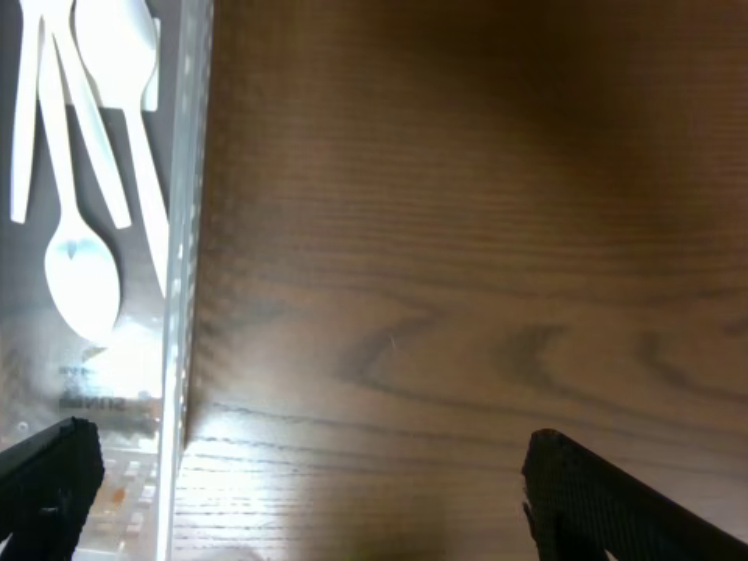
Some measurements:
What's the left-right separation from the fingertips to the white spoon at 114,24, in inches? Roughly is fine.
4 in left
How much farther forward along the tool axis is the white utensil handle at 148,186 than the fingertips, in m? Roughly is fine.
0.18 m
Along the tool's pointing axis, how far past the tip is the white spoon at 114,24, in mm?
201 mm
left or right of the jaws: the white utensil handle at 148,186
left
